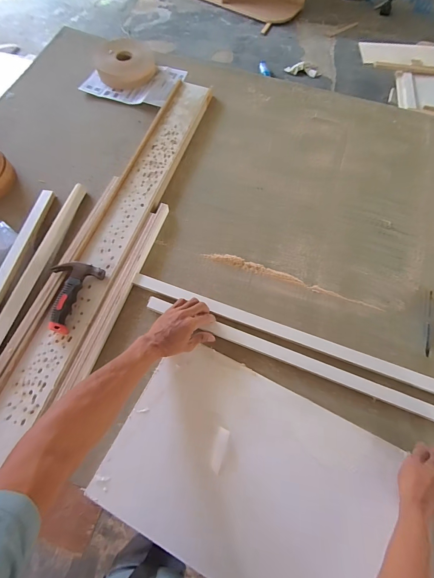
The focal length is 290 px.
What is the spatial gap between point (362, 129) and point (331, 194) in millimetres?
279

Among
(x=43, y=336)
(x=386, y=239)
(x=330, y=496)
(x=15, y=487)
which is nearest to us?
(x=15, y=487)

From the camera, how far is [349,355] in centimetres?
61.1

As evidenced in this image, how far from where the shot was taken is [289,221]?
74.0 centimetres

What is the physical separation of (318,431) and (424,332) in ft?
1.066

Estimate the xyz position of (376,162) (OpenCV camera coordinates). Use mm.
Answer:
(440, -349, 804)

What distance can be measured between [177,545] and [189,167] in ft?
2.694

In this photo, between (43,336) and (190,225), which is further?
(190,225)

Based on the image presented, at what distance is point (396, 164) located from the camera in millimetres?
799

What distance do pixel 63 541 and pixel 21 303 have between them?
1.493ft

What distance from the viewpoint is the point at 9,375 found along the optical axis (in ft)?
1.907

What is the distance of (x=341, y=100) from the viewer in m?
0.910

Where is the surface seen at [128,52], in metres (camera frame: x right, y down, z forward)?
(-0.273, -0.733, 0.895)

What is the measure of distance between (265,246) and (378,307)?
292 mm

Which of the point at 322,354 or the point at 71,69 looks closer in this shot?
the point at 322,354

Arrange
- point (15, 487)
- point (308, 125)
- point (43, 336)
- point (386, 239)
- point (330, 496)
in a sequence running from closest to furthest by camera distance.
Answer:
point (15, 487) < point (330, 496) < point (43, 336) < point (386, 239) < point (308, 125)

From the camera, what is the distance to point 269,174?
791 mm

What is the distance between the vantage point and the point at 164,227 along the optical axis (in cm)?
74.2

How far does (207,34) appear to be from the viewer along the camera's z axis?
2.118m

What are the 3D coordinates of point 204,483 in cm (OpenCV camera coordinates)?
(-2.2, 35.0, 53.0)

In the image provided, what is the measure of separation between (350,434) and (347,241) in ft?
1.418

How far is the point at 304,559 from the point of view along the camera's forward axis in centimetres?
49.3

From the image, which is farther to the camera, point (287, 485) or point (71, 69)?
point (71, 69)
